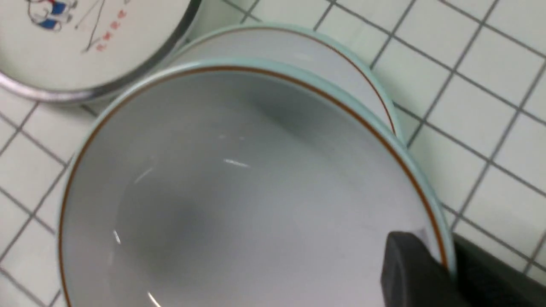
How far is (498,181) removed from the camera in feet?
0.819

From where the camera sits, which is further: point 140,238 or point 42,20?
point 42,20

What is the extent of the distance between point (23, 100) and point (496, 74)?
34.2cm

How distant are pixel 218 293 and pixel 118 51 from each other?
207 millimetres

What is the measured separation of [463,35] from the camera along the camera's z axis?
0.271 meters

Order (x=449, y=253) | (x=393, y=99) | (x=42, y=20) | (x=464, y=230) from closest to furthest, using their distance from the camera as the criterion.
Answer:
(x=449, y=253)
(x=464, y=230)
(x=393, y=99)
(x=42, y=20)

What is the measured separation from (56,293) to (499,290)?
277 millimetres

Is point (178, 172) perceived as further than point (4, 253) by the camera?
No

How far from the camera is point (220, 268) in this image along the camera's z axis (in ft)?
0.507

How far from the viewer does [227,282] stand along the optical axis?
15.4 cm

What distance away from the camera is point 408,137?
0.261 metres

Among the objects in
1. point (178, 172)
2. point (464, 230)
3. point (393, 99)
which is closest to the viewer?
point (178, 172)

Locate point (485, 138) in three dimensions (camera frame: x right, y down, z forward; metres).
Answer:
(0.134, -0.014, 0.256)

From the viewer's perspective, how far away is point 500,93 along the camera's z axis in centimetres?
26.1

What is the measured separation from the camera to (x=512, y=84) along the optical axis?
10.28 inches

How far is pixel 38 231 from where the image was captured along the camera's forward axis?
0.274 metres

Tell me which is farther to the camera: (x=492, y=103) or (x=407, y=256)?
(x=492, y=103)

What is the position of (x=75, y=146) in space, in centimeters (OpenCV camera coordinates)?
(-14.9, -1.0, 28.2)

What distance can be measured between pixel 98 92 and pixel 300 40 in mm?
143

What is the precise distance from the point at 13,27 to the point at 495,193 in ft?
1.209

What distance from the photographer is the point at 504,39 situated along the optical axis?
268 mm

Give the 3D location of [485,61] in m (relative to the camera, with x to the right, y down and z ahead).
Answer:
(0.140, -0.068, 0.266)

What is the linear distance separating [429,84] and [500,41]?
0.188ft
